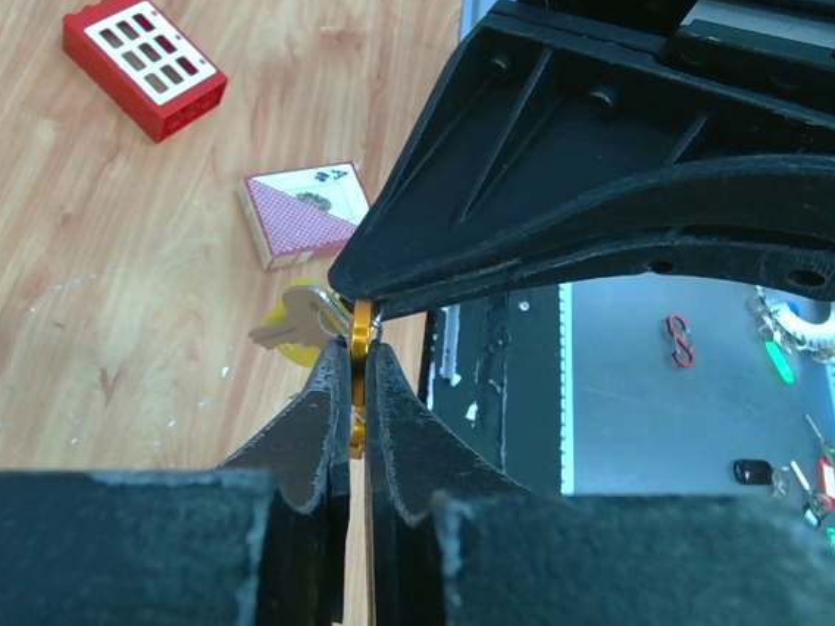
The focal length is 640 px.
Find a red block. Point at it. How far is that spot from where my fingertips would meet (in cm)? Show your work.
Where the fingertips would meet: pixel (359, 354), depth ≈ 14.9 cm
Red block: pixel (135, 53), depth ≈ 43.4 cm
Ahead = object depth - fingertip depth = 43.4 - 14.9 = 28.5 cm
Right of the fingertips ≈ -15.6 cm
Down from the fingertips ≈ -17.2 cm
Distance = sqrt(ahead^2 + right^2 + down^2) = sqrt(28.5^2 + (-15.6)^2 + (-17.2)^2) = 36.8 cm
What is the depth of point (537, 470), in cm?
47.3
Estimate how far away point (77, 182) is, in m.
0.417
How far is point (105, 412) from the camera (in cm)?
37.1
